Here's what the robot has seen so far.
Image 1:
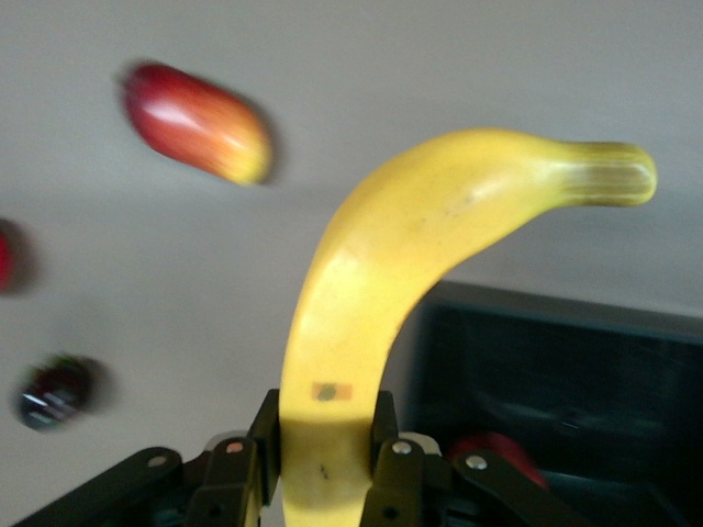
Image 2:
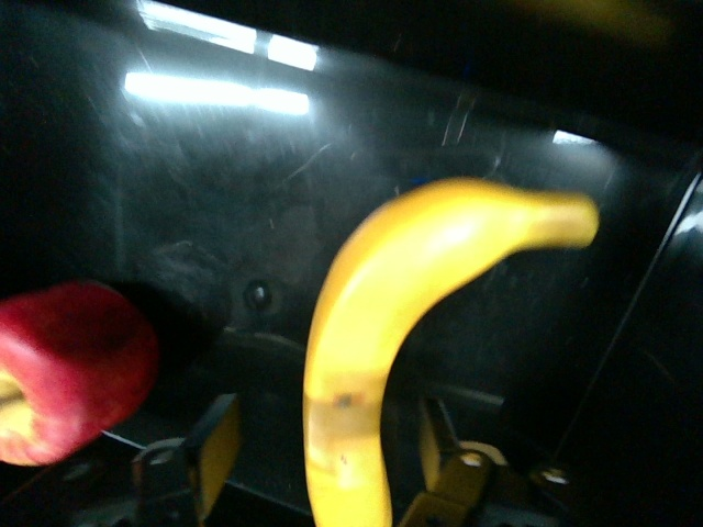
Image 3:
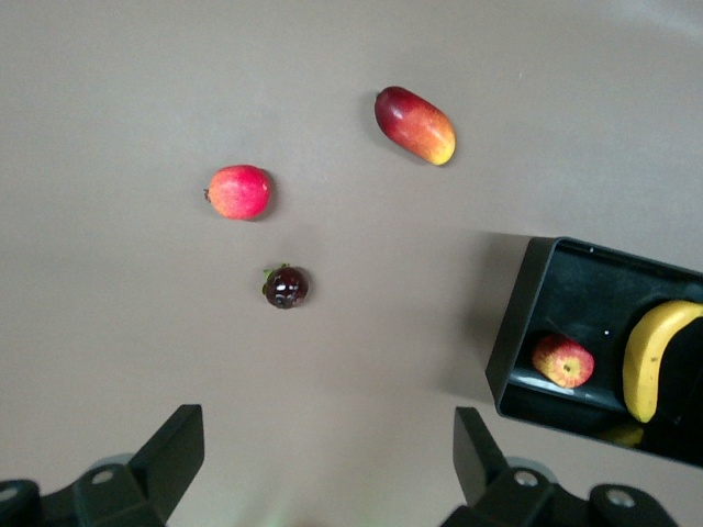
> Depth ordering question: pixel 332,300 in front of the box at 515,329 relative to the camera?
no
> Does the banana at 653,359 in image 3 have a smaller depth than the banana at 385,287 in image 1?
no
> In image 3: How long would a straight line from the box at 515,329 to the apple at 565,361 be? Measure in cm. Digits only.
8.8
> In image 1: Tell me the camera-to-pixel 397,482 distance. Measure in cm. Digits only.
9.7
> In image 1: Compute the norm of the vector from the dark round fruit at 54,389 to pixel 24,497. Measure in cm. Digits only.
17.8
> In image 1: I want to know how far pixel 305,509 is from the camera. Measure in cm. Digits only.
13.1
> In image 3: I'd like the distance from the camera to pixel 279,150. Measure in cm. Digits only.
59.7
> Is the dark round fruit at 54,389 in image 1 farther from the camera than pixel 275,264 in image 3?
no
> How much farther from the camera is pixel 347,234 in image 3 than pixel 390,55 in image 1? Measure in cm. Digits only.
28.1
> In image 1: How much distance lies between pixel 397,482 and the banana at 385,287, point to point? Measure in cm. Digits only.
5.0
